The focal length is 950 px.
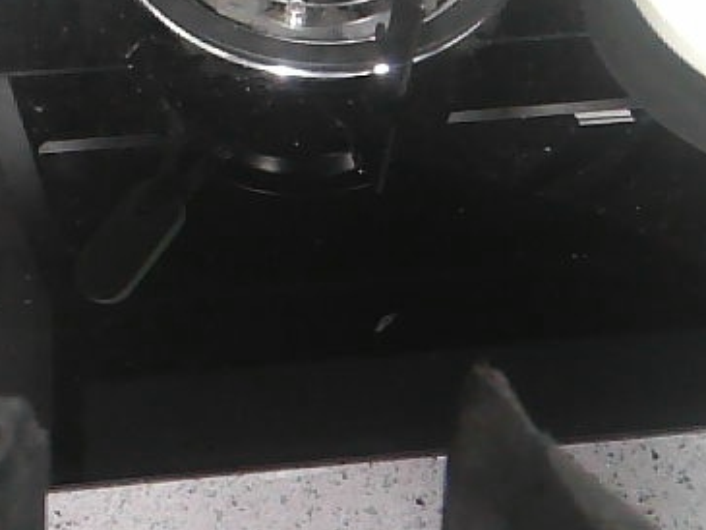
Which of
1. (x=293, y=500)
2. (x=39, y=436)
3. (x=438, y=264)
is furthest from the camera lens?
(x=438, y=264)

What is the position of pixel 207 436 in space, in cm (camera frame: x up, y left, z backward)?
(-5.5, 4.7, -30.4)

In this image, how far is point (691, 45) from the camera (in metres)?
0.384

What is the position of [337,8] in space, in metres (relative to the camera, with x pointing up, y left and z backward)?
(0.103, 0.006, -0.381)

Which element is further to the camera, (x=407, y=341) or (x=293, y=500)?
(x=407, y=341)

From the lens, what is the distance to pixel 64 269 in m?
0.327

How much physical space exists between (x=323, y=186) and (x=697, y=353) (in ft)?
0.463

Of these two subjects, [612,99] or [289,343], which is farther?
[612,99]

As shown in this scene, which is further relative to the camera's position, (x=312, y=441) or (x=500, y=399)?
(x=312, y=441)

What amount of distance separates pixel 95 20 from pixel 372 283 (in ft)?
0.533

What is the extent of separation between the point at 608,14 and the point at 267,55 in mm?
147

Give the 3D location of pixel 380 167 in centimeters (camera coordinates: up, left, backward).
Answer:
(3.7, -1.0, -36.1)

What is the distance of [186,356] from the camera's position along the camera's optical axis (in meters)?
0.316

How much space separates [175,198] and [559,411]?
0.504 ft

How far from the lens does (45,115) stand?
0.358 metres

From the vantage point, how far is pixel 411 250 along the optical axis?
34.5 centimetres

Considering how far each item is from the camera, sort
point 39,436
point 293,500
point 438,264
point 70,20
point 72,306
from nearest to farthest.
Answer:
1. point 39,436
2. point 293,500
3. point 72,306
4. point 438,264
5. point 70,20

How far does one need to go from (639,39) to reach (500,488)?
0.337 m

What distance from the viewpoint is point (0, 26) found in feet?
1.238

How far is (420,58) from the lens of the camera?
0.382 meters

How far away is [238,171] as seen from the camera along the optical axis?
1.161 feet

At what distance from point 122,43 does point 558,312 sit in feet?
0.656

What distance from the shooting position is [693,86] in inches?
15.56
